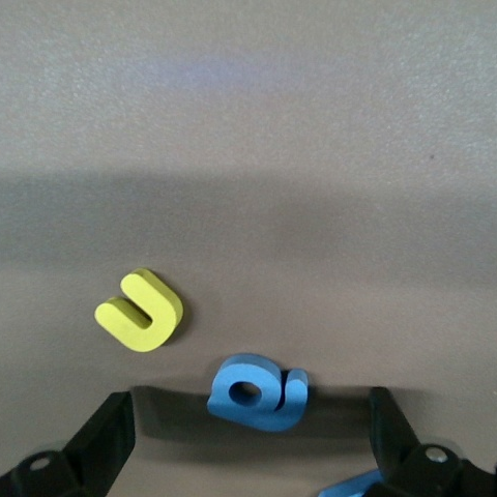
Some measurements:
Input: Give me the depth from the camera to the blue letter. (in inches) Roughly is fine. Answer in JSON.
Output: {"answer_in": 6}
